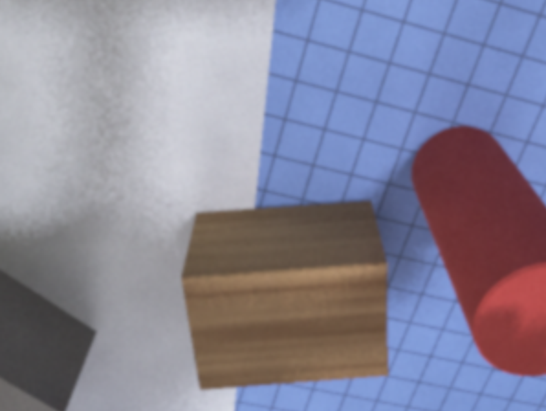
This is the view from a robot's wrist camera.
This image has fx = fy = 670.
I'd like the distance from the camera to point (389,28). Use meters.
Somewhere near 0.181 m.
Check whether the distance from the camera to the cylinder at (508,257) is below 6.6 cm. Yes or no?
No
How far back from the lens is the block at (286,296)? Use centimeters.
Close to 17.9 cm.
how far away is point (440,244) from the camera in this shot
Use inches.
Looks like 6.4 in.
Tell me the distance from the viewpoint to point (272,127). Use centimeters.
Approximately 19.5 cm.
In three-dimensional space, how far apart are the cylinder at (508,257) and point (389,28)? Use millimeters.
Just about 77 mm.
